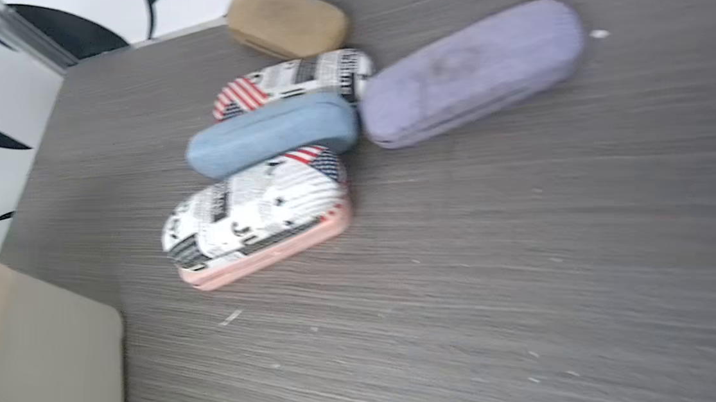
(1) Which of the image's two halves, left or right, should you print if you want the lilac case at (482, 69) in the print?
A: right
B: left
Solution: A
(2) If arms enter from the left and right edges of the photo and the nearer arm always does the grasp, should the right arm take the lilac case at (482, 69)?
A: no
B: yes
Solution: B
